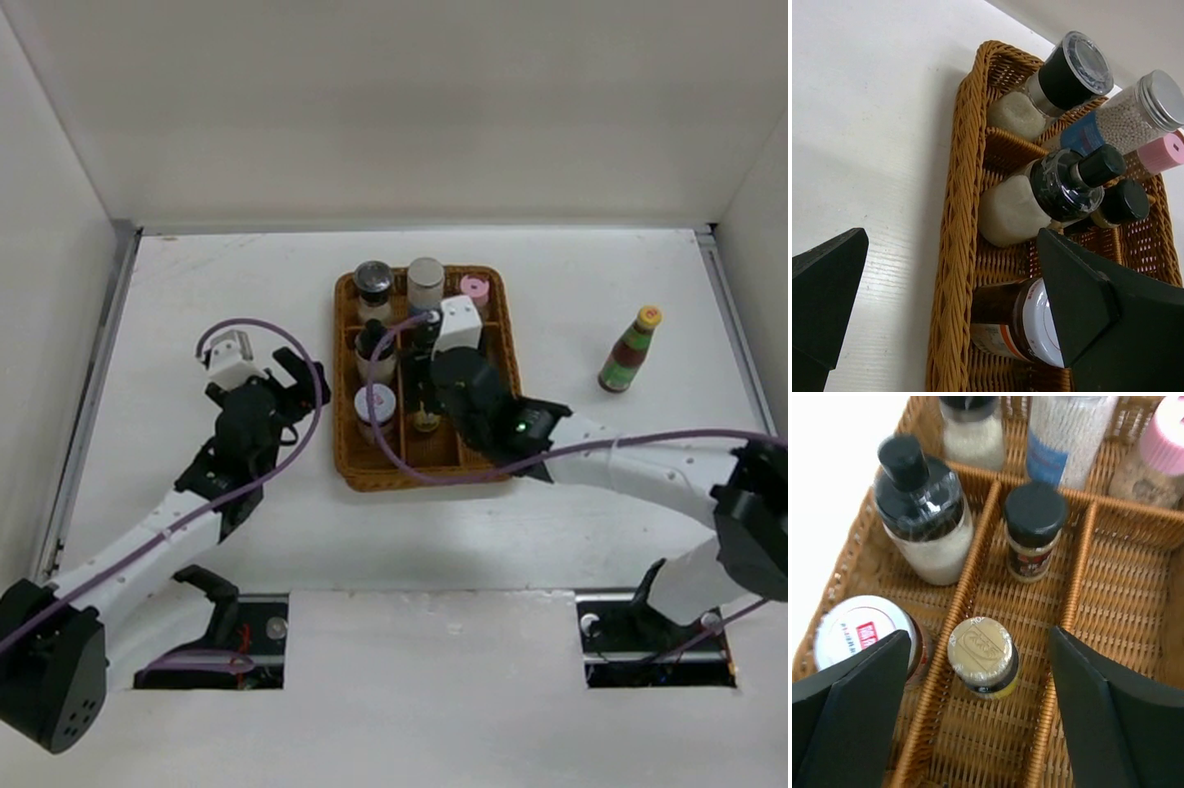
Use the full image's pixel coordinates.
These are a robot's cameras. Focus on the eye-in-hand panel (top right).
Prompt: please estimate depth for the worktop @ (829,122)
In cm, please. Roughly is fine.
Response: Somewhere near 28 cm.

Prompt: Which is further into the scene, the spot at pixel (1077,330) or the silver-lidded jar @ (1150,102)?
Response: It's the silver-lidded jar @ (1150,102).

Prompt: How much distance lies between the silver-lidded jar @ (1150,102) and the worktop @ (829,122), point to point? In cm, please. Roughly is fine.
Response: My estimate is 29 cm.

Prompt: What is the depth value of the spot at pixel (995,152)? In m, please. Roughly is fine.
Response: Approximately 0.33 m.

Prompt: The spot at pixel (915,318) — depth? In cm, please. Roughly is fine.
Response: The depth is 26 cm.

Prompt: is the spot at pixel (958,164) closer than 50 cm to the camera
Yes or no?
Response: Yes.

